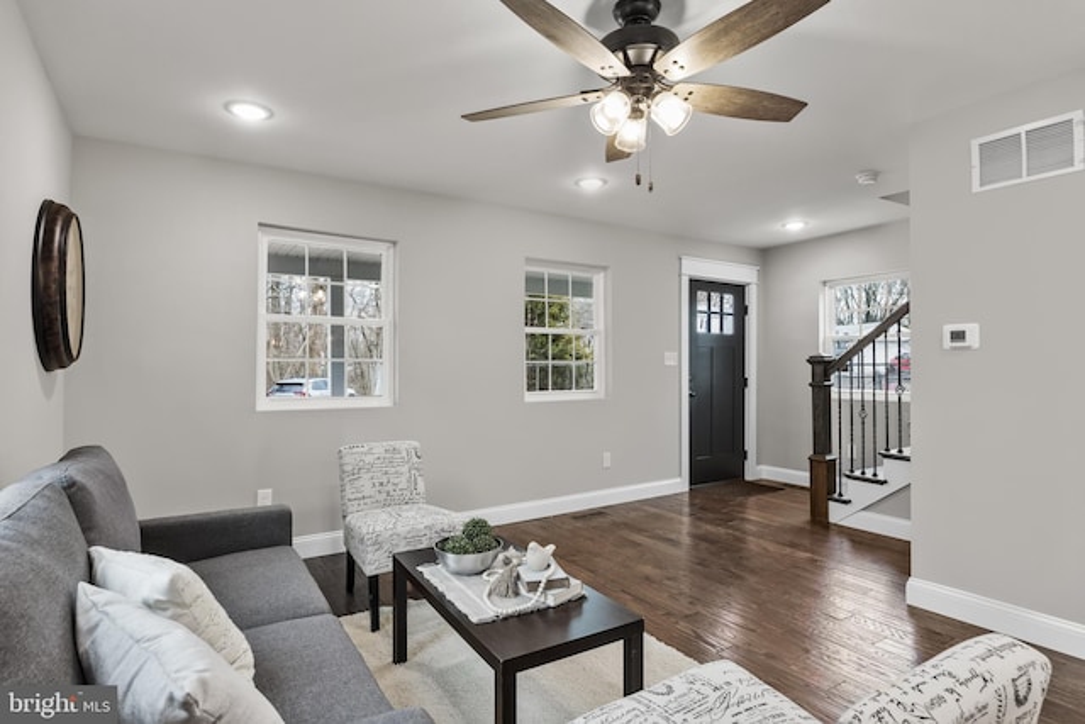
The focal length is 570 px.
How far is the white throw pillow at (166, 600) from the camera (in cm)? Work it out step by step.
Edges: (88, 549), (252, 651)
Physical span: about 41.8 cm
Span in pixels = sqrt((252 - 88)^2 + (651 - 549)^2) = 193 px
Depth = focal length * physical span / span in pixels = 570 * 41.8 / 193 = 123.5 cm
